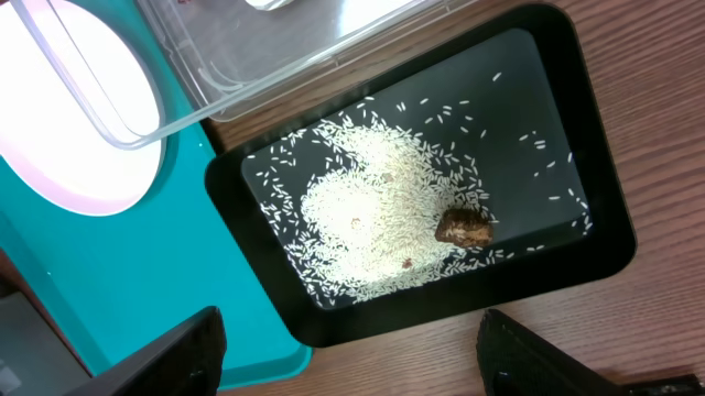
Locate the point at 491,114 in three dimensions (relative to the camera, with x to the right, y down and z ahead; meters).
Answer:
(0.102, -0.059, 0.256)

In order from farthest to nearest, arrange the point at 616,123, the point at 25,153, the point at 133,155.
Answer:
the point at 25,153, the point at 133,155, the point at 616,123

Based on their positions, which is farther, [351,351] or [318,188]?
[351,351]

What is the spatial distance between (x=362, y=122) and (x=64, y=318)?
428 millimetres

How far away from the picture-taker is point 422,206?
28.9 centimetres

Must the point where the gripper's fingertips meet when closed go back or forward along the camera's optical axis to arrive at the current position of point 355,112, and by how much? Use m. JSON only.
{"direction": "forward", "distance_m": 0.182}

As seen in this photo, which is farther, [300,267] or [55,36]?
[300,267]

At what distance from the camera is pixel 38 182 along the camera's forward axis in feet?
1.17

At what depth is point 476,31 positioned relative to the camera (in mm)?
221

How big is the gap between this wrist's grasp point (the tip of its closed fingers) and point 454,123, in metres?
0.21

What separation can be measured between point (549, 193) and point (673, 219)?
0.09 metres

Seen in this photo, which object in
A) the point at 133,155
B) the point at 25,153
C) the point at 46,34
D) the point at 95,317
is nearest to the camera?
the point at 46,34

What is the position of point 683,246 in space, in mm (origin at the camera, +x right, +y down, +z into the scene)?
(245, 37, 260)

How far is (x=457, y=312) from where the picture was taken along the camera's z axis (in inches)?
11.44

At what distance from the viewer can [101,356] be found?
1.442ft

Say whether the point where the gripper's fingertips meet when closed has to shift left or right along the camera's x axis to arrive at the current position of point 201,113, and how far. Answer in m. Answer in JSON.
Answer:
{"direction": "left", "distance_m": 0.084}

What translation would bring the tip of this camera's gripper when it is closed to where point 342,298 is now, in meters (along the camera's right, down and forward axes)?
(-0.007, 0.062, 0.243)

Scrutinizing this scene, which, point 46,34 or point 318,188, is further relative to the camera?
point 318,188

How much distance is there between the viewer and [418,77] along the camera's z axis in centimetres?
25.8

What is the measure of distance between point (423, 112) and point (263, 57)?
0.13m

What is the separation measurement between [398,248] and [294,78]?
0.16m

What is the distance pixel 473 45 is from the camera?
0.800ft

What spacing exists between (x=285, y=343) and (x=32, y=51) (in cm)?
35.8

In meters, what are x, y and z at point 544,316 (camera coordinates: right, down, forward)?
(0.166, 0.102, 0.301)

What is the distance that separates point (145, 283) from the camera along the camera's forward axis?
0.39m

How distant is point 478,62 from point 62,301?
1.683 feet

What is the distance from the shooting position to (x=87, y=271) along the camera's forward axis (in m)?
0.40
